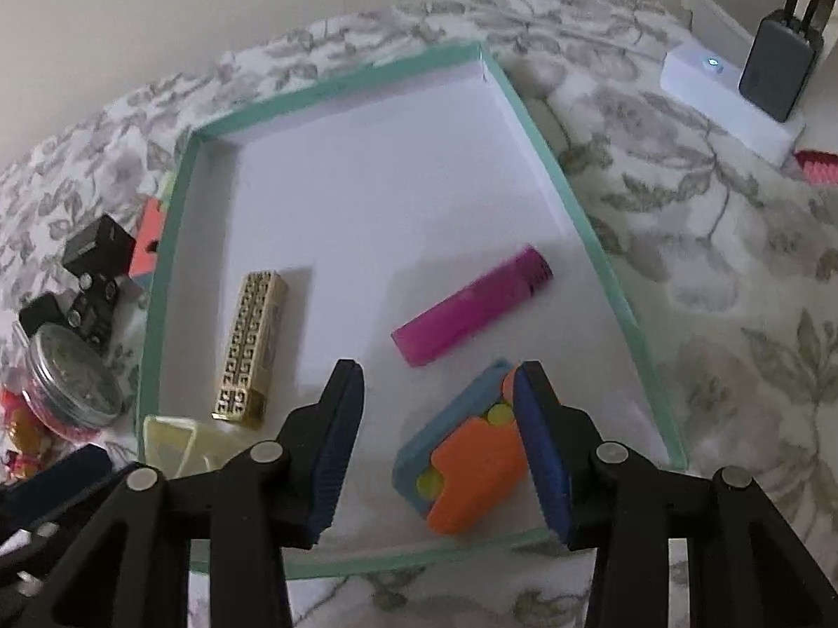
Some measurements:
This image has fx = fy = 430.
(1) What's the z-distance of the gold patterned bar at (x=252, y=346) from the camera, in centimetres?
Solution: It's roughly 19.4 centimetres from the lens.
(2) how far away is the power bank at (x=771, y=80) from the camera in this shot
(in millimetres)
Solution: The depth is 199 millimetres.
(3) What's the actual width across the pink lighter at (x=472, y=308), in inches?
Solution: I'd say 0.9 inches.
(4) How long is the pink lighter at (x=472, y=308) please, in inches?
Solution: About 3.1 inches.
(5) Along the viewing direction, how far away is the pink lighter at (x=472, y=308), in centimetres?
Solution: The depth is 19.5 centimetres.
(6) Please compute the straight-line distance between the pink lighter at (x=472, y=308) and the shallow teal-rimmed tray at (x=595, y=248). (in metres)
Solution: approx 0.062 metres
